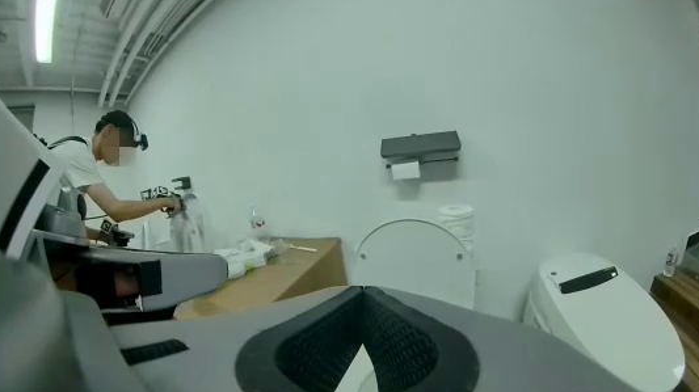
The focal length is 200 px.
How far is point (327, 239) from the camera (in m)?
0.938
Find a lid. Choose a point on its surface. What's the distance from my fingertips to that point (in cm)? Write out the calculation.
Where the fingertips would meet: pixel (350, 283), depth: about 10.7 cm
Lid: pixel (416, 260), depth: about 52.5 cm
Ahead = object depth - fingertip depth = 52.5 - 10.7 = 41.8 cm
Right of the fingertips: about 15.7 cm
Down from the fingertips: about 14.2 cm
Straight-line distance = sqrt(ahead^2 + right^2 + down^2) = sqrt(41.8^2 + 15.7^2 + 14.2^2) = 46.9 cm
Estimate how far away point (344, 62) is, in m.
0.776
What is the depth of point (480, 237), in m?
0.732
